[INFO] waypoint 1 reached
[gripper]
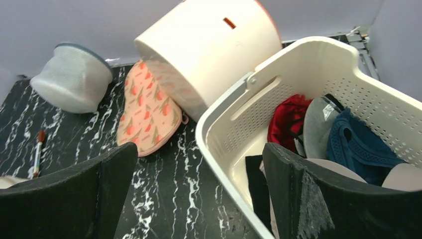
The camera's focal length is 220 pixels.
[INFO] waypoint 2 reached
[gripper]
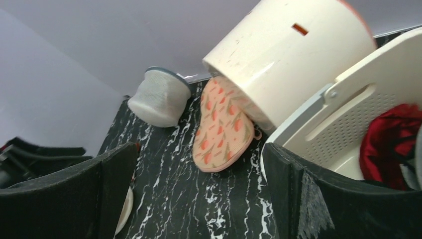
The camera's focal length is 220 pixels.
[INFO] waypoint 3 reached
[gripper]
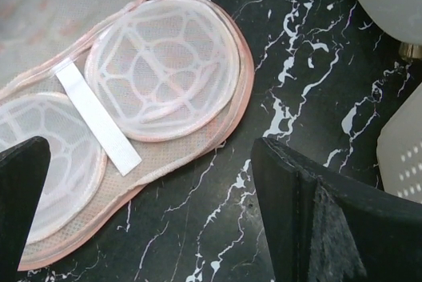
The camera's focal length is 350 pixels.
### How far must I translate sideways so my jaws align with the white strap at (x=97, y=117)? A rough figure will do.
6 centimeters to the left

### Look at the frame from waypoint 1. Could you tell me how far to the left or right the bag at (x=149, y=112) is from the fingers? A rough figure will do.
14 centimeters to the left

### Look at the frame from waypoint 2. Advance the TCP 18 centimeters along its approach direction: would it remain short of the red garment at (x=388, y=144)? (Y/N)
N

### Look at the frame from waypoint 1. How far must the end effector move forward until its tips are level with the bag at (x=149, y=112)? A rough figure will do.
27 centimeters

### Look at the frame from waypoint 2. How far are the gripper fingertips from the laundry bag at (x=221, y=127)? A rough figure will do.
38 centimeters

